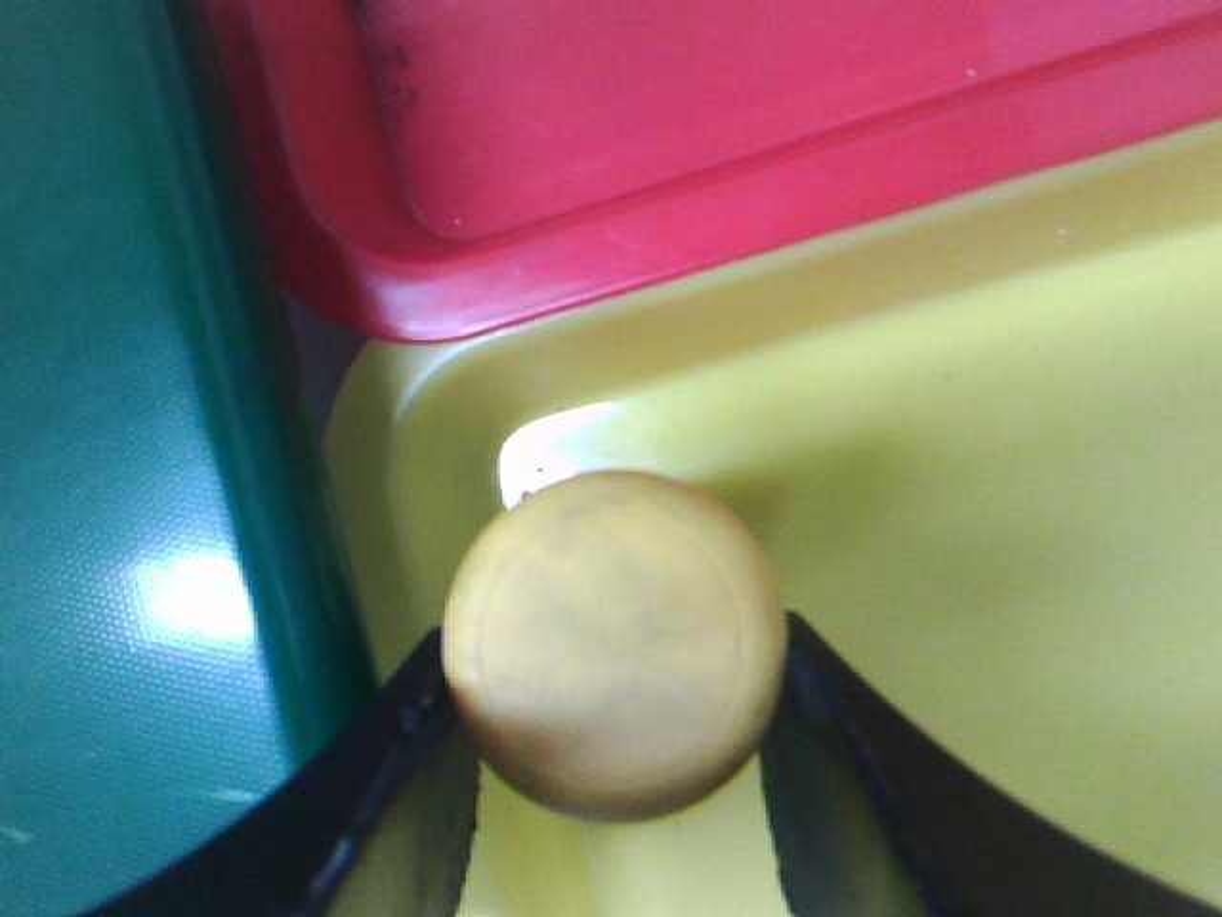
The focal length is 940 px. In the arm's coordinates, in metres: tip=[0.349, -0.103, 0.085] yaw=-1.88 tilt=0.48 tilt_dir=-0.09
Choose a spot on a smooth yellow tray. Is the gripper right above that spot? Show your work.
Smooth yellow tray: pixel (951, 402)
Spot straight below the gripper: (629, 694)
Gap right in the picture ≈ 0.057 m
Gap up in the picture ≈ 0.045 m
Picture right, in the arm's axes = (cos(yaw), sin(yaw)) = (cos(-1.88), sin(-1.88)) = (-0.304, -0.953)
Picture up, in the arm's axes = (-sin(yaw), cos(yaw)) = (0.953, -0.304)
Move = gap right × picture right + gap up × picture up = 0.057 × (-0.304, -0.953) + 0.045 × (0.953, -0.304) = (0.026, -0.068) m
Goal = tip + move = (0.349, -0.103) + (0.026, -0.068) = (0.375, -0.171) m
Distance to move = √(0.026² + (-0.068)²) = 0.073 m
Lined up (within 0.02 m)? 0.073 ≥ 0.02, so no
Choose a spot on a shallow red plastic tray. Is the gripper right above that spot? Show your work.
Shallow red plastic tray: pixel (478, 167)
Spot straight below the gripper: (629, 694)
Gap right in the picture ≈ -0.037 m
Gap up in the picture ≈ 0.097 m
Picture right, in the arm's axes = (cos(yaw), sin(yaw)) = (cos(-1.88), sin(-1.88)) = (-0.304, -0.953)
Picture up, in the arm's axes = (-sin(yaw), cos(yaw)) = (0.953, -0.304)
Move = gap right × picture right + gap up × picture up = -0.037 × (-0.304, -0.953) + 0.097 × (0.953, -0.304) = (0.104, 0.006) m
Goal = tip + move = (0.349, -0.103) + (0.104, 0.006) = (0.453, -0.097) m
Distance to move = √(0.104² + 0.006²) = 0.104 m
Lined up (within 0.02 m)? 0.104 ≥ 0.02, so no
